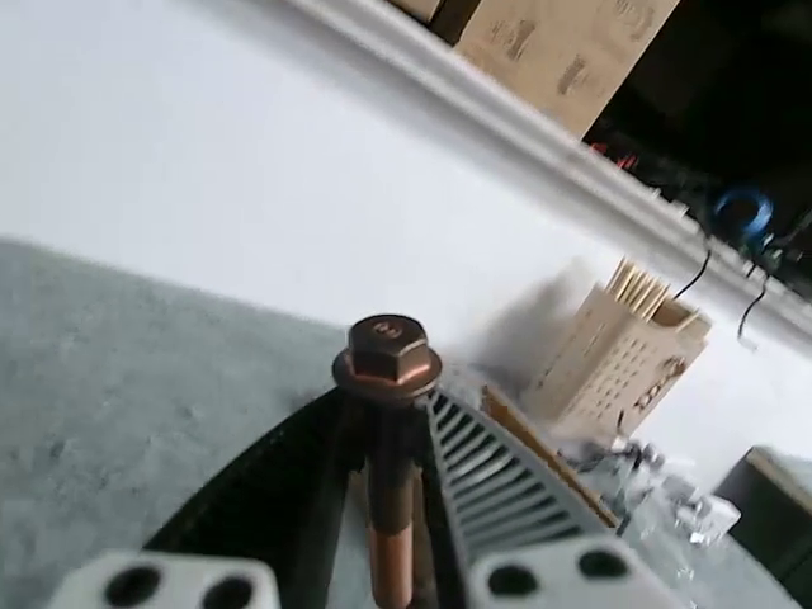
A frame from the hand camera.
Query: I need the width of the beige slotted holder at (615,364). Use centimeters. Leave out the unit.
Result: 14.2
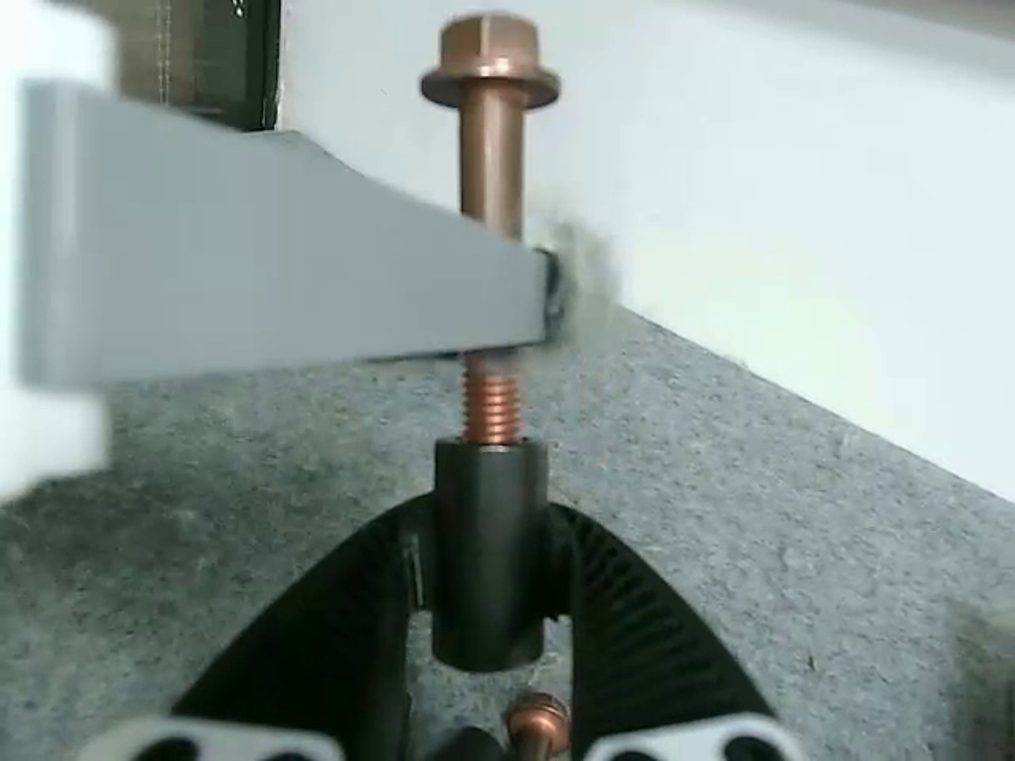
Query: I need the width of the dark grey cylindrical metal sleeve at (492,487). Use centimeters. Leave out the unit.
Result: 1.8
